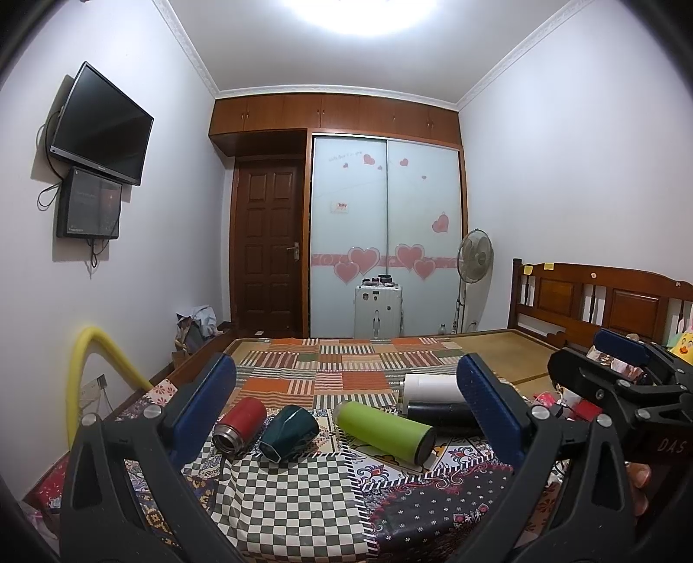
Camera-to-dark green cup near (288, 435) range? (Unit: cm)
about 33.6cm
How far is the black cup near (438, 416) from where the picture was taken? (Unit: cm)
about 38.5cm
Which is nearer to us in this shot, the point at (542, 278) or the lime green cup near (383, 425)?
the lime green cup near (383, 425)
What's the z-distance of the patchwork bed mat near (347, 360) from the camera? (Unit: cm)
about 125.4cm
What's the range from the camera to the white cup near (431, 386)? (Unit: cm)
about 45.5cm
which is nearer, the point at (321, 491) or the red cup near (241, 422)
the point at (321, 491)
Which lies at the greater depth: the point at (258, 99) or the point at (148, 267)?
the point at (258, 99)
